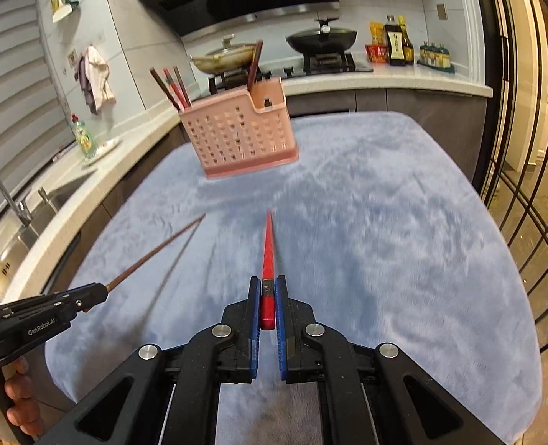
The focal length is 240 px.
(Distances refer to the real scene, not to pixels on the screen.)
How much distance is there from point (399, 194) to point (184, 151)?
22.02 inches

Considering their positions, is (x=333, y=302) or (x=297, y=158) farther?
(x=297, y=158)

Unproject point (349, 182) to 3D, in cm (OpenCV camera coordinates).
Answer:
(11.0, -5.8, 33.0)

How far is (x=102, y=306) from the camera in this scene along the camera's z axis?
264mm

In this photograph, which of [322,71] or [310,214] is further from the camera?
[322,71]

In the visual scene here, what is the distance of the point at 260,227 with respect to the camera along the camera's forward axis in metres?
0.31

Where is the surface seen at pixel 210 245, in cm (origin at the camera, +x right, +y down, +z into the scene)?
(-8.4, 3.1, 30.5)

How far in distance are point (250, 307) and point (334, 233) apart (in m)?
0.19

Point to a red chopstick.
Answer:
(268, 244)

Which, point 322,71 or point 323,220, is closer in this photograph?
point 323,220

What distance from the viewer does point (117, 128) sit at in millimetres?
850

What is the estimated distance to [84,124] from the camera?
76.8cm

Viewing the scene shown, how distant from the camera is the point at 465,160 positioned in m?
0.81

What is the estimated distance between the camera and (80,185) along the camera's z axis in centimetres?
52.1

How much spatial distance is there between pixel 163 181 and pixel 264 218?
0.32 metres

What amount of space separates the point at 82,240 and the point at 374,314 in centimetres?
57.3

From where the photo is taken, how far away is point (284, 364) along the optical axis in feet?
0.21

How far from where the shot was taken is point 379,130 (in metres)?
0.44
